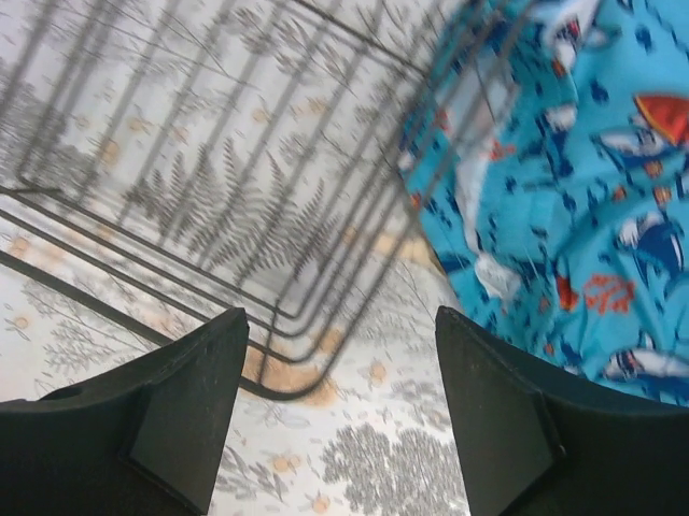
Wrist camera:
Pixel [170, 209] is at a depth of 30.7 centimetres.
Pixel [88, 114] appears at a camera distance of 29.7 centimetres.
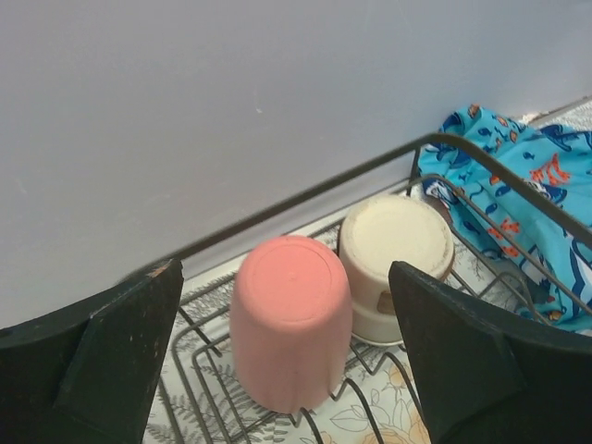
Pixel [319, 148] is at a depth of 30.8 centimetres.
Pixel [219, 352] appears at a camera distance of 28.0 centimetres.
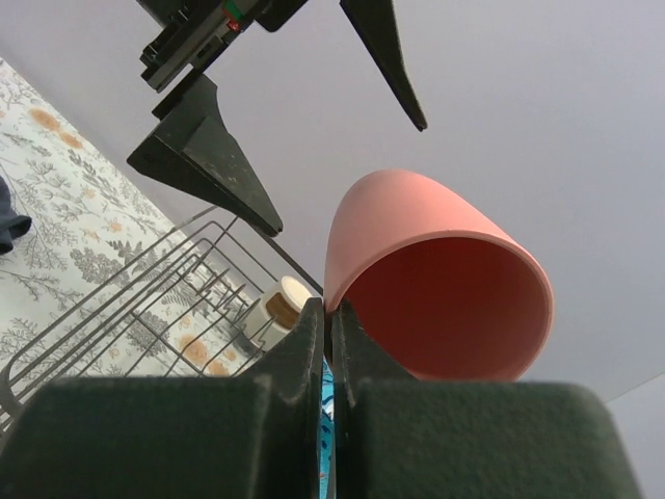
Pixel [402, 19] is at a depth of 53.3 centimetres.
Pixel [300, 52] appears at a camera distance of 55.7 centimetres.
